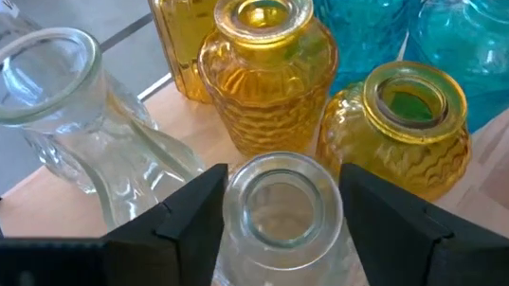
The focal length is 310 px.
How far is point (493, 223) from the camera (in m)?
0.214
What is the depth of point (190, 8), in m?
0.176
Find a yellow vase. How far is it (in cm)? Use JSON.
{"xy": [392, 128], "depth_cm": 10.6}
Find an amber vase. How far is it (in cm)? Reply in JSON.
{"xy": [268, 52], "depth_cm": 13.3}
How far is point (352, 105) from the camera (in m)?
0.125
